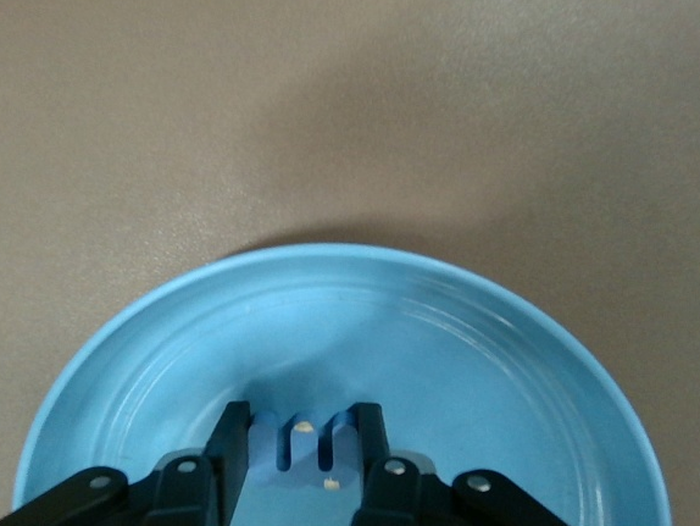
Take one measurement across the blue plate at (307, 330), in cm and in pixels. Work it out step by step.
Real size: about 15.9 cm
Edge pixels: (67, 366), (632, 411)
Size in the image = sqrt((632 - 67)^2 + (411 - 366)^2) = 567 px
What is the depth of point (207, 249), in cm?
15.6
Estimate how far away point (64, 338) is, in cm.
16.4
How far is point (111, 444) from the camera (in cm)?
15.7
